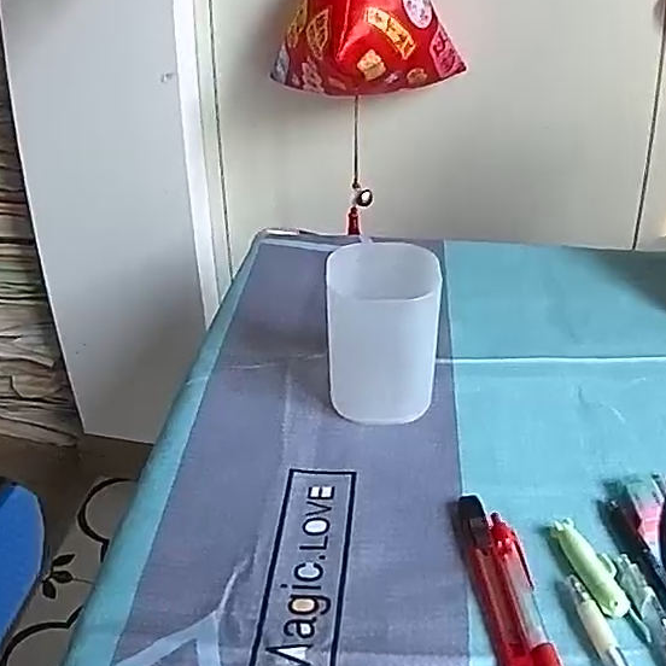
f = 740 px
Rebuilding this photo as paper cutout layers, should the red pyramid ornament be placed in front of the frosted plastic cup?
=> no
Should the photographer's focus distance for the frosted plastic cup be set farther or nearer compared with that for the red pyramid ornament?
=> nearer
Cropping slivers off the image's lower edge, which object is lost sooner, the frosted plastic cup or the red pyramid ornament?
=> the frosted plastic cup
